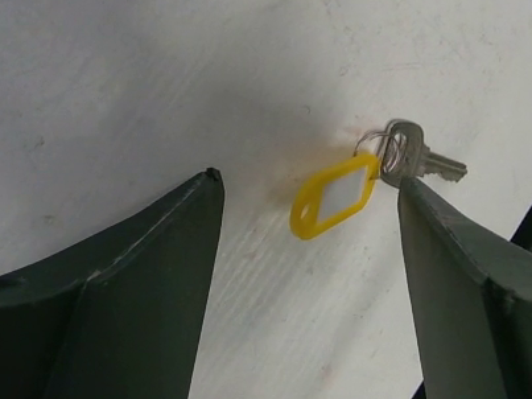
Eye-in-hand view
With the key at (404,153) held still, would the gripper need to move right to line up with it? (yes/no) Yes.
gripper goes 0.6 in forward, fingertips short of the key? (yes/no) Yes.
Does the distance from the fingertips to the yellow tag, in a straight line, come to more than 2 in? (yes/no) No.
